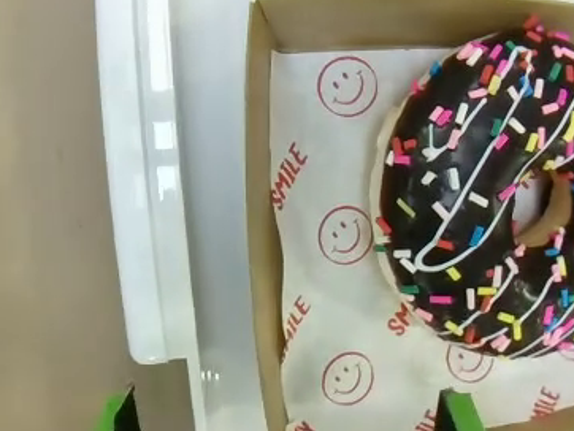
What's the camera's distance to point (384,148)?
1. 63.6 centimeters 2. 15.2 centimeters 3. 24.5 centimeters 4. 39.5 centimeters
2.
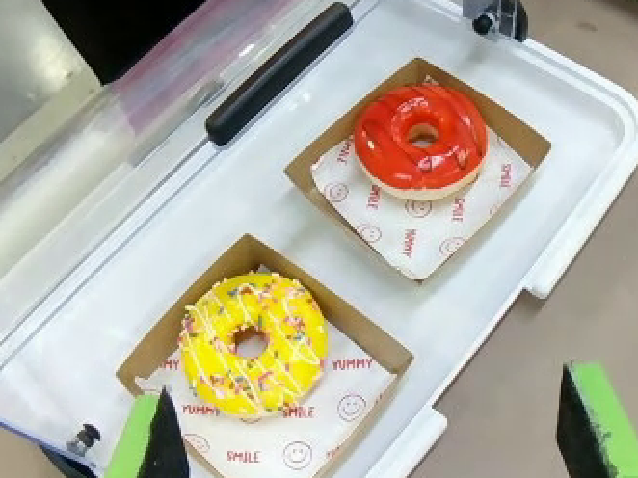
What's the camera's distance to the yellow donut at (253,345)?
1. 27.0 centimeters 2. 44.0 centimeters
2.
